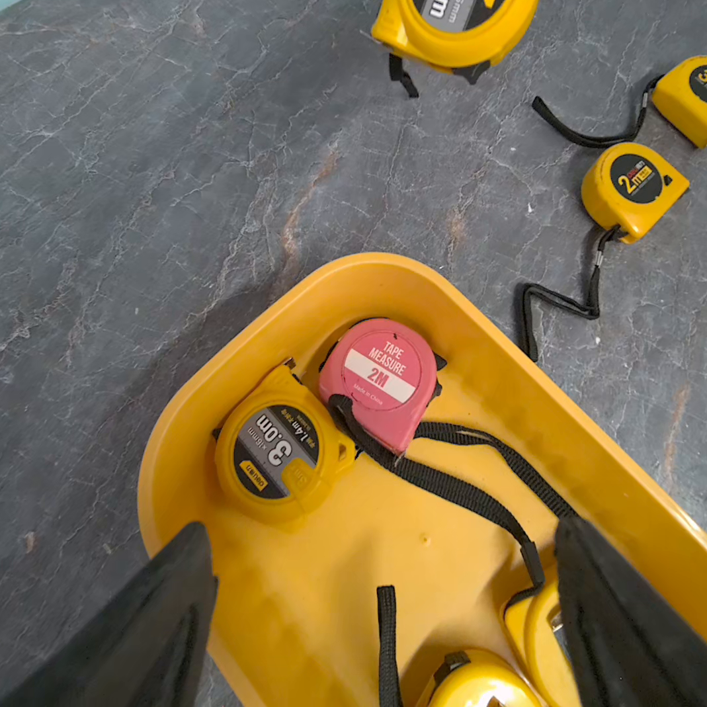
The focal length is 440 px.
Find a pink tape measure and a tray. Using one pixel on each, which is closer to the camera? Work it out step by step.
Pink tape measure: pixel (379, 368), depth: about 23.4 cm
Tray: pixel (295, 610), depth: about 21.2 cm
Comparison: 21.2 < 23.4
Answer: tray
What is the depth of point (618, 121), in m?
0.338
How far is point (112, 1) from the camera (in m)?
0.359
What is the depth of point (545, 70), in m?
0.353
